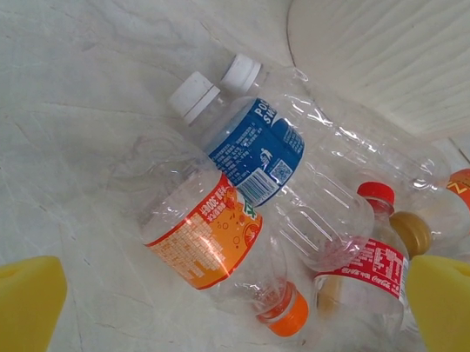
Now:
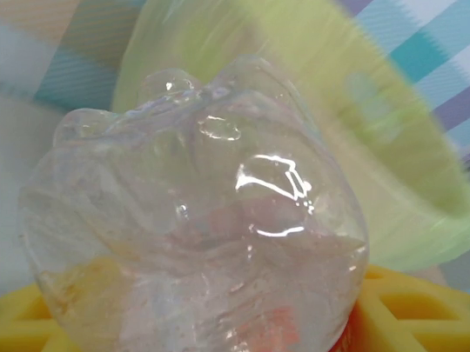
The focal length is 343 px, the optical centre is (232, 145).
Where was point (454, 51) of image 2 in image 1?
out of view
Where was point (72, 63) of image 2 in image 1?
out of view
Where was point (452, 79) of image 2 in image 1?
out of view
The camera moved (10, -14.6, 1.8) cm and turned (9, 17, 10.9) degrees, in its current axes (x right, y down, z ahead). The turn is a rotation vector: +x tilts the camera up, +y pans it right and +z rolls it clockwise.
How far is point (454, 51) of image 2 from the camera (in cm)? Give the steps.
Match in image 1: out of view, so can't triangulate
Estimated depth: about 46.8 cm
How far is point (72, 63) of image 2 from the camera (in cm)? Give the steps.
Match in image 1: out of view, so can't triangulate
Estimated depth: about 39.5 cm
